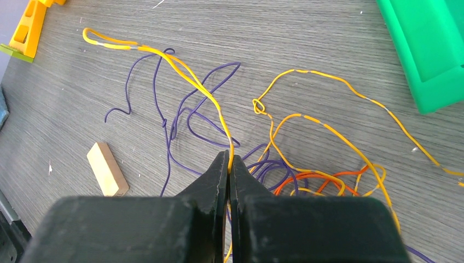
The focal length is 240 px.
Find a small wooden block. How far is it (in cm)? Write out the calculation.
Location: (106, 171)
Endpoints: (95, 175), (117, 164)
Span in the image = sqrt((117 - 95)^2 + (175 - 164)^2) = 25 px
Physical span: about 2.9 cm
Depth = focal length * physical span / span in the image = 240 * 2.9 / 25 = 27.8 cm
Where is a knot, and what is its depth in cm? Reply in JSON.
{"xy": [256, 102], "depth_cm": 20.8}
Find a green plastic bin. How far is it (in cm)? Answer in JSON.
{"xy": [424, 22], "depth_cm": 12.4}
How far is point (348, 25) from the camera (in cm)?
18.2
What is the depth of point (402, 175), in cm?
15.0
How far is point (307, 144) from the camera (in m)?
0.182
